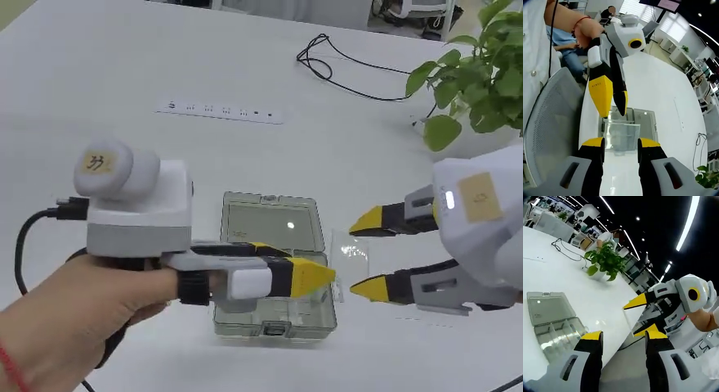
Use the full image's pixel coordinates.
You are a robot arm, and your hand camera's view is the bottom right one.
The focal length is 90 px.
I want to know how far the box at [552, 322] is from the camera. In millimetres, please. 165 millimetres
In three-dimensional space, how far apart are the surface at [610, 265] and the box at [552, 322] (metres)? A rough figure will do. 0.54 metres
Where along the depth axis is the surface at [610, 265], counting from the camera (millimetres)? 612 millimetres
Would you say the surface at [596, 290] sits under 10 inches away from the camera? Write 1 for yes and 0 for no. 0
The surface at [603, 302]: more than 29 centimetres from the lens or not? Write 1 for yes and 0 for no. 1
